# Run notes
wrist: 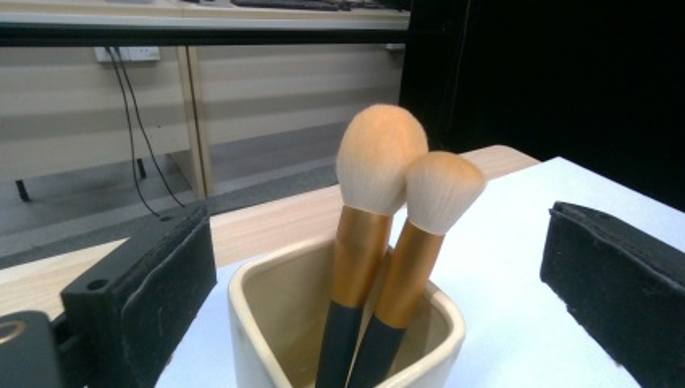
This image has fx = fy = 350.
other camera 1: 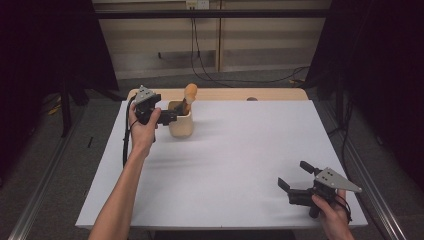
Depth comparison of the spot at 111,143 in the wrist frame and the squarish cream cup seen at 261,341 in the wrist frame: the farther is the spot at 111,143 in the wrist frame.
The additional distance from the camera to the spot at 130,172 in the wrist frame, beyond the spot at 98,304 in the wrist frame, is 60.7in.
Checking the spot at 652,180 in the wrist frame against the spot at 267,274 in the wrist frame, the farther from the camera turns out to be the spot at 652,180 in the wrist frame.
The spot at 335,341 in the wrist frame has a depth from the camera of 6.5in.
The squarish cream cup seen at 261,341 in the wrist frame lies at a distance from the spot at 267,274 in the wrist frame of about 1.7in.
